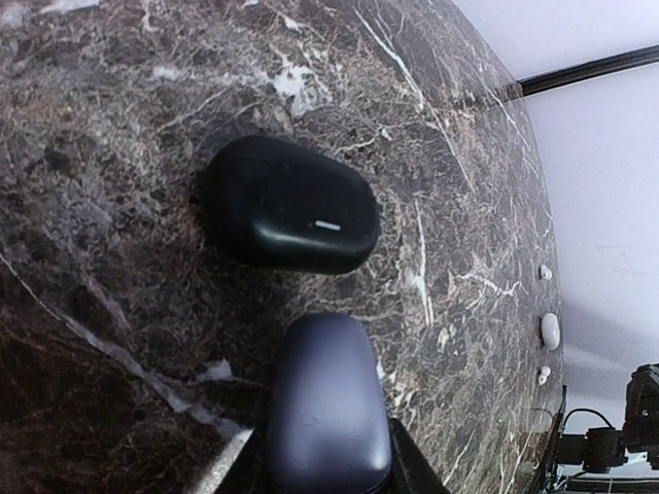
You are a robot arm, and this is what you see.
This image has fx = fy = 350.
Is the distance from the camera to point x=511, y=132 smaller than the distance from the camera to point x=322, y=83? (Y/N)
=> N
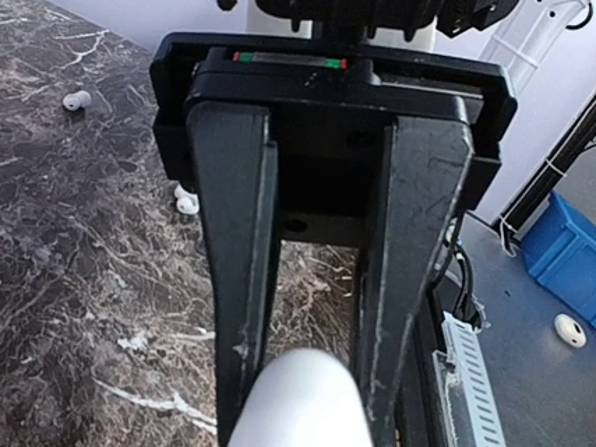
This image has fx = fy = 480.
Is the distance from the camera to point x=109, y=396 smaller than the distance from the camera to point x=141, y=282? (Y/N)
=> Y
